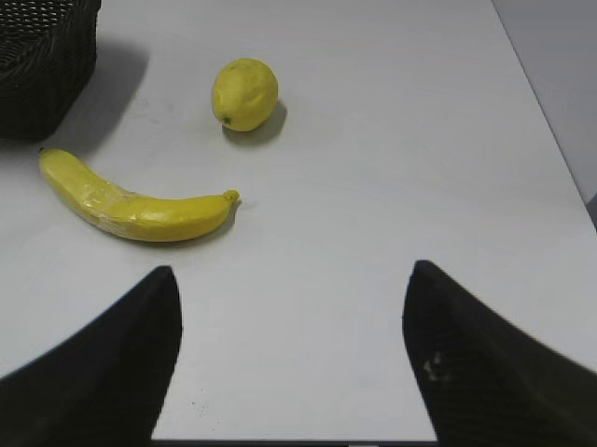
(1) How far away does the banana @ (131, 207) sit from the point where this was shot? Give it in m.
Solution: 0.373
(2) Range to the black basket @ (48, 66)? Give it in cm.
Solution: 39.2
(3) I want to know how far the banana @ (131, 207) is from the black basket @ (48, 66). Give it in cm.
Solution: 14.3
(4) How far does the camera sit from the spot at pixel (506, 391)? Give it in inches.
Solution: 2.8
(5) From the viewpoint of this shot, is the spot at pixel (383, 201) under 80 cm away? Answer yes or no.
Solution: yes
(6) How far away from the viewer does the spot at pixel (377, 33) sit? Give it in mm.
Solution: 566
